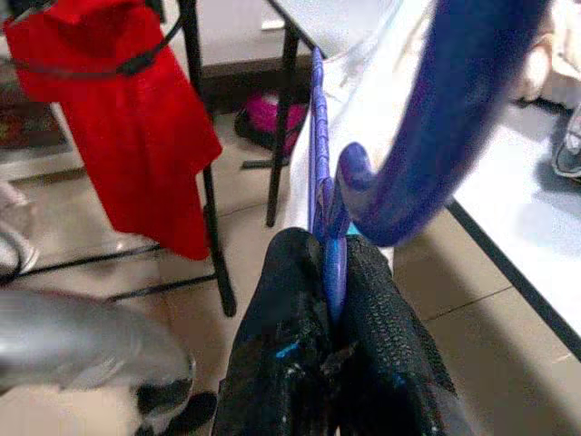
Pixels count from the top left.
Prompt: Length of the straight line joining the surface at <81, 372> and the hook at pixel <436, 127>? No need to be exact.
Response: around 47 centimeters

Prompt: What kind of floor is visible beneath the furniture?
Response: A light-coloured tiled floor

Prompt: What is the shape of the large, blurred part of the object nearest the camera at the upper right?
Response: It is curved like a hook.

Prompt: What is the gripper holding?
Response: A blue-purple hanger

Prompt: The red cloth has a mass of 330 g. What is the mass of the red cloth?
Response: 330 g

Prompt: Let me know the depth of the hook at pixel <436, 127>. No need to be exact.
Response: around 4 centimeters

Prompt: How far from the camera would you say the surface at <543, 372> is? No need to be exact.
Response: around 86 centimeters

